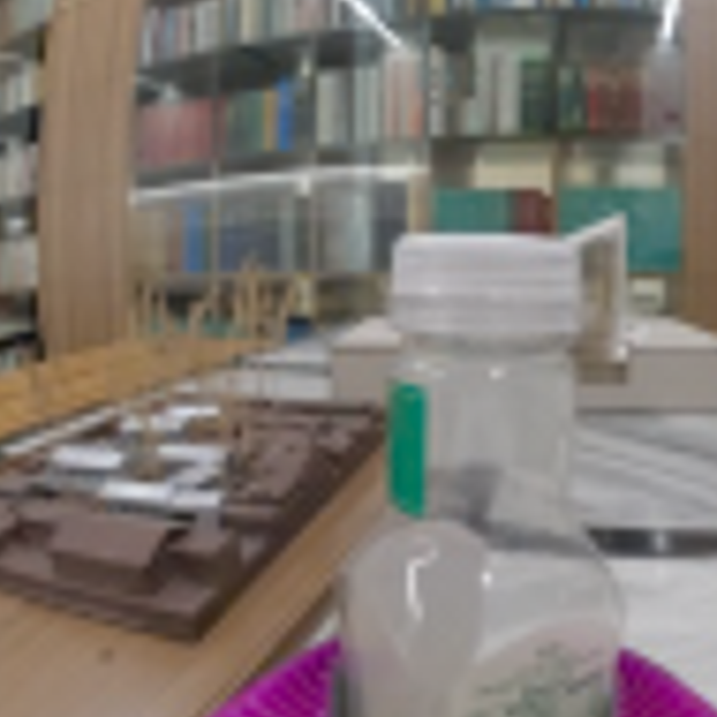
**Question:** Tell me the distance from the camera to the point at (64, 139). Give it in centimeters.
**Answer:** ~292 cm.

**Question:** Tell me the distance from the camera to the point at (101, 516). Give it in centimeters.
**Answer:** ~38 cm.

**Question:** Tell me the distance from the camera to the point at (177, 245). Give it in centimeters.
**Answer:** ~276 cm.

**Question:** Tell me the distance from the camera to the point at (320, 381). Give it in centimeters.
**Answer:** ~107 cm.

